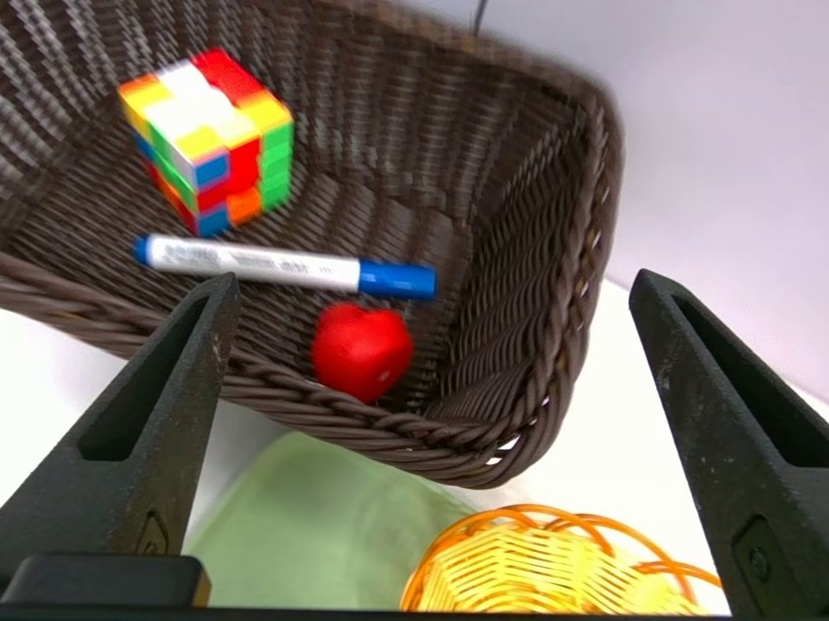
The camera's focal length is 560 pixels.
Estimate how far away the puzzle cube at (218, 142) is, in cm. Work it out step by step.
Actual size ~ 8.1 cm
Opposite edges: (185, 60), (250, 219)
Size in pixels = sqrt((250 - 185)**2 + (219 - 60)**2) = 172 px
Depth = focal length * actual size / size in pixels = 560 * 8.1 / 172 = 26.4 cm
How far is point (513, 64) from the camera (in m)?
0.25
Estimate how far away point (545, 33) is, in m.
0.25
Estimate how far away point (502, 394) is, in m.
0.19
